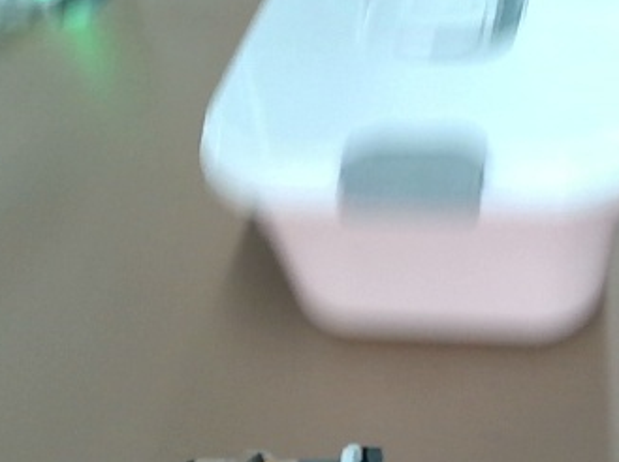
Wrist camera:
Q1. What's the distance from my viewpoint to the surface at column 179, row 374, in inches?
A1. roughly 18.3 inches

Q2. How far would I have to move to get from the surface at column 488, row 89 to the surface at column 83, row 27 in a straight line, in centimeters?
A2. roughly 62.9 centimeters

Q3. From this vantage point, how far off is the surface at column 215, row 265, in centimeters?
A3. roughly 52.7 centimeters

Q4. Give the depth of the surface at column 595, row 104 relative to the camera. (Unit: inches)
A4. roughly 12.3 inches

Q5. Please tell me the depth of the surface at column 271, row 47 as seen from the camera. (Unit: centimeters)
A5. roughly 41.2 centimeters

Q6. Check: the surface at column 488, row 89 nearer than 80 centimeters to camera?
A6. yes

